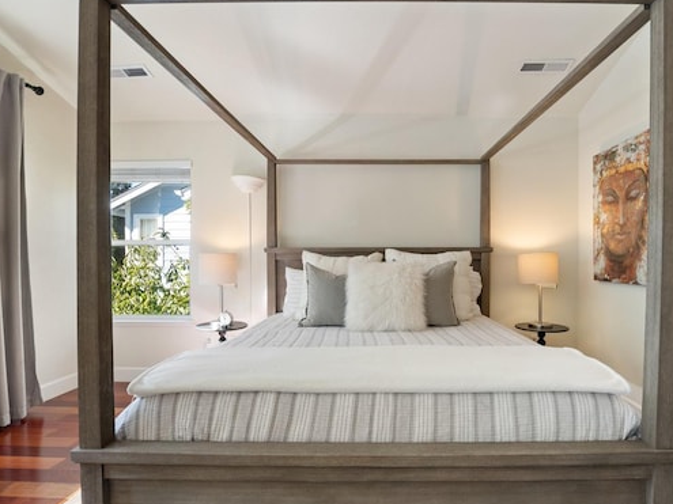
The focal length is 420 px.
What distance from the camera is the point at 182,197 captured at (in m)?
3.95

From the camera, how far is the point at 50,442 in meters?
2.65

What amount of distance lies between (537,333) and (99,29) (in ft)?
10.4

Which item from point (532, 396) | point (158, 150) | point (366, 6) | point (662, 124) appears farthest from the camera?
point (158, 150)

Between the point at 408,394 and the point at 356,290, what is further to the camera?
the point at 356,290

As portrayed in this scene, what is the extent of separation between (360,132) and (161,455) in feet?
9.60

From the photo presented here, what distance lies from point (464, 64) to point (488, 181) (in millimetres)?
944

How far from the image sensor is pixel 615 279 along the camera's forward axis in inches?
115

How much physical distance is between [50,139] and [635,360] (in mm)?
4645

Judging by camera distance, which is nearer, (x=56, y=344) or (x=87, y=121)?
(x=87, y=121)

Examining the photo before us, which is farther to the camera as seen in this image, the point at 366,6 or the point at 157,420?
the point at 366,6

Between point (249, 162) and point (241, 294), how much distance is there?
114cm

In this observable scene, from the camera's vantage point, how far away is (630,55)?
2.80m

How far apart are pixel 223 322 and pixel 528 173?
2.78 meters

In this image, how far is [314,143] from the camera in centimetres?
363

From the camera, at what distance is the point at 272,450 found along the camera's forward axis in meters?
1.25

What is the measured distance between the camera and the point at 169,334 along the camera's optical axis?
3776mm

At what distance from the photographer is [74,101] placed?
367 centimetres

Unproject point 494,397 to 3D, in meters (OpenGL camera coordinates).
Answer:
(0.50, -0.46, -1.31)

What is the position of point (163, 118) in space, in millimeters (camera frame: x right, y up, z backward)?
(-1472, 1149, -3765)

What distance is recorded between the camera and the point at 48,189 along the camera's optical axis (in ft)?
11.4

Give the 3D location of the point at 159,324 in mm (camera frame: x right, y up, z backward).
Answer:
(-1505, -618, -3778)

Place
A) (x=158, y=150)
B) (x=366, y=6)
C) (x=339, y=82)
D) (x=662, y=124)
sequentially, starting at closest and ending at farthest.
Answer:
(x=662, y=124)
(x=366, y=6)
(x=339, y=82)
(x=158, y=150)
